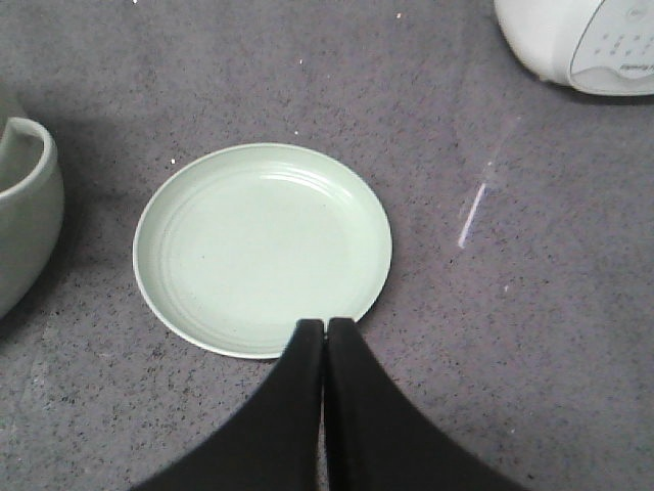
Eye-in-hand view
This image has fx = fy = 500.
**Depth to the spot at (211,78), please.
Options: 545 mm | 886 mm**
545 mm

**what is distance between the spot at (229,390) and the spot at (450,339)
Options: 166 mm | 272 mm | 445 mm**
166 mm

**Work out how far the spot at (229,390) is from the camera's viewpoint.
Options: 751 mm | 353 mm | 166 mm**
353 mm

**Tell me the distance between the camera and the spot at (407,38).
Options: 924 mm | 608 mm | 401 mm**
608 mm

**Find the distance between the spot at (344,175) and the spot at (407,38).
Options: 400 mm | 261 mm | 111 mm | 170 mm**
261 mm

**Guess how far the spot at (632,226) is from the lens.
Options: 316 mm | 460 mm**
460 mm

